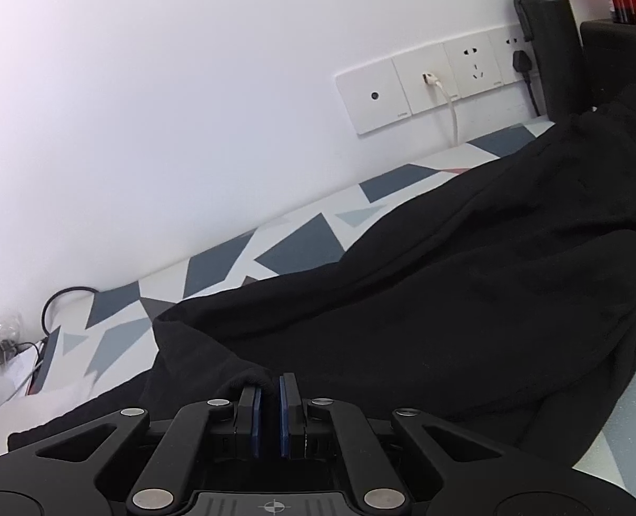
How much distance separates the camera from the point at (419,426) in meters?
0.083

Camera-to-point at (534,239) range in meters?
0.271

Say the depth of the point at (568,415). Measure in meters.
0.170

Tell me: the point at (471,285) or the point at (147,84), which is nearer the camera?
point at (471,285)

